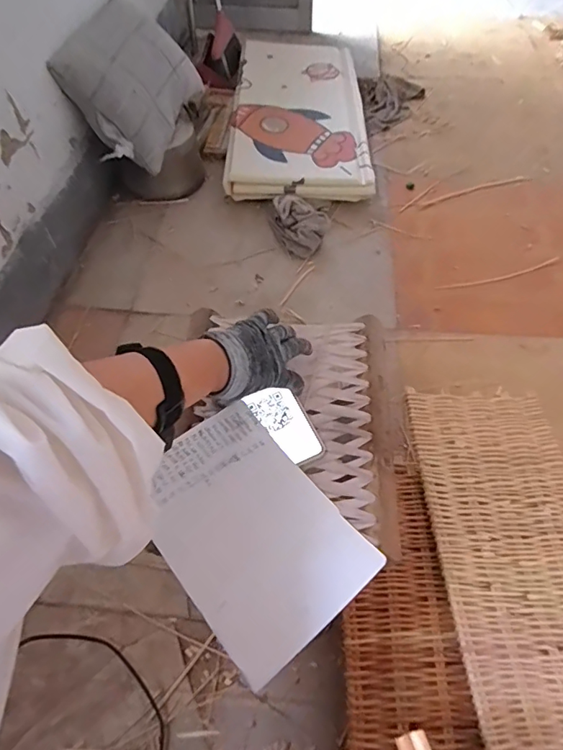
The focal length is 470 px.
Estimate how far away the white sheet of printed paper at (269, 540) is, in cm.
48.9
